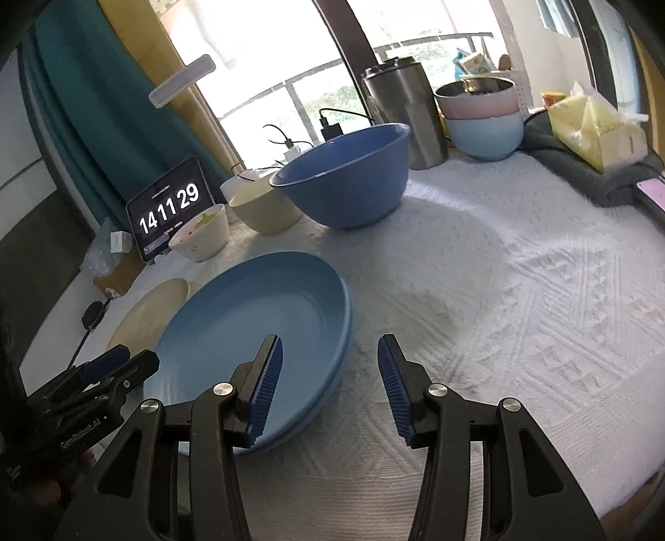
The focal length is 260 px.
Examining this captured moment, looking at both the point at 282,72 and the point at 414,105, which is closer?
the point at 414,105

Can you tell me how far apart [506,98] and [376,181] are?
20.6 cm

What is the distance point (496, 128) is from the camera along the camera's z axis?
0.750 ft

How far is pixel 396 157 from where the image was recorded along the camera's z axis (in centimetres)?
21.2

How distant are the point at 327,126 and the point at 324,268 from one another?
334 mm

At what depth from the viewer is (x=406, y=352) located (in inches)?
5.89

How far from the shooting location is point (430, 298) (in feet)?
0.564

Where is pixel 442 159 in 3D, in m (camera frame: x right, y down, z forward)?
(0.158, -0.160, 0.323)

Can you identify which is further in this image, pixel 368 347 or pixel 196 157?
pixel 196 157

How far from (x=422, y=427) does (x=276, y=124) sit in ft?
7.127

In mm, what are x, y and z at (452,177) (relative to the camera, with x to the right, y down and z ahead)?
(152, -117, 285)

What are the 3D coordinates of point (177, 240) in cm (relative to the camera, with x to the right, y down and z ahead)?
(-27.9, -5.4, 40.4)

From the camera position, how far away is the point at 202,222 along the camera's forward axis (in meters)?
0.445

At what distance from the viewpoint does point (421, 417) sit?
68mm

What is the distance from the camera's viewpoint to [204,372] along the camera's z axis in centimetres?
19.2

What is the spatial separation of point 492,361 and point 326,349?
4.10 inches

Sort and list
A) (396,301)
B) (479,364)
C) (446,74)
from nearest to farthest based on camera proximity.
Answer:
(479,364), (396,301), (446,74)

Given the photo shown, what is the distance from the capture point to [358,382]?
0.482 feet

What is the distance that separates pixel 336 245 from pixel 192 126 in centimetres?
46.7

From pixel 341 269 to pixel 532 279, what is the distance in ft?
0.543

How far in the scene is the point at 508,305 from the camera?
0.137m

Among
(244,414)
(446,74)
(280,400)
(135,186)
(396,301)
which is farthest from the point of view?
(446,74)
